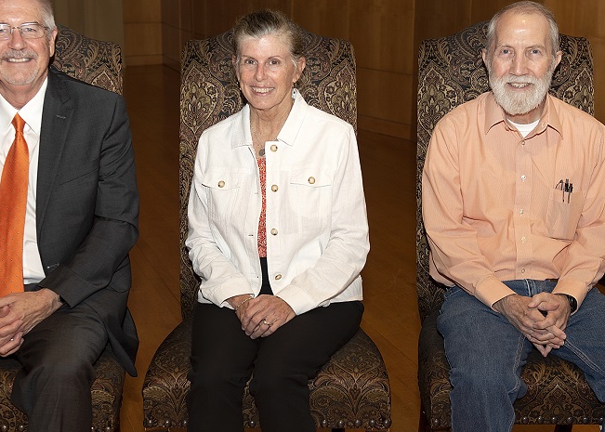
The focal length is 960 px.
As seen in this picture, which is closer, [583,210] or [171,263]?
[583,210]

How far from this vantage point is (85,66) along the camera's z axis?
2926 millimetres

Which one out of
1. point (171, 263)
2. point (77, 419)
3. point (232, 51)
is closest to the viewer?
point (77, 419)

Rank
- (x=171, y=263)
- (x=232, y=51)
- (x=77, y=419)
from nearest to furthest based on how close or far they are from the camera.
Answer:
(x=77, y=419), (x=232, y=51), (x=171, y=263)

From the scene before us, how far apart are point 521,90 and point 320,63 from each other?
0.60 metres

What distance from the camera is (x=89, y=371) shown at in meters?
2.40

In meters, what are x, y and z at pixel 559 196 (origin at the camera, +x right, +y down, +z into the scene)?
(0.72, -0.05, 2.72)

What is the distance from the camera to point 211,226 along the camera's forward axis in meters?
2.75

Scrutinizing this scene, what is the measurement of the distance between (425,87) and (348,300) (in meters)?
0.72

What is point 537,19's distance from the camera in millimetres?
2675

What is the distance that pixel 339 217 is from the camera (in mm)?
2682

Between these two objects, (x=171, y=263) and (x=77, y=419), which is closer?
(x=77, y=419)

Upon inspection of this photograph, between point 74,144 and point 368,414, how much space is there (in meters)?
1.09

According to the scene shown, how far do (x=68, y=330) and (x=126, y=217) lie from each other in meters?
0.40

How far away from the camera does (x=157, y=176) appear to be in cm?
658

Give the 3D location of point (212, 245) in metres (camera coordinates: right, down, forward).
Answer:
(-0.26, 0.08, 2.73)

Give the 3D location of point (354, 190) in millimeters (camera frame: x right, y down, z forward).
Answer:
(144, -69, 2688)

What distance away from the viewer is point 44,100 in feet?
8.84

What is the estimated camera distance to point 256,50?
8.64 feet

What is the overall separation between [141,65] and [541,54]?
9.93 m

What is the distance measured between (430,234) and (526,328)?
39 centimetres

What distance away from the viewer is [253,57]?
264cm
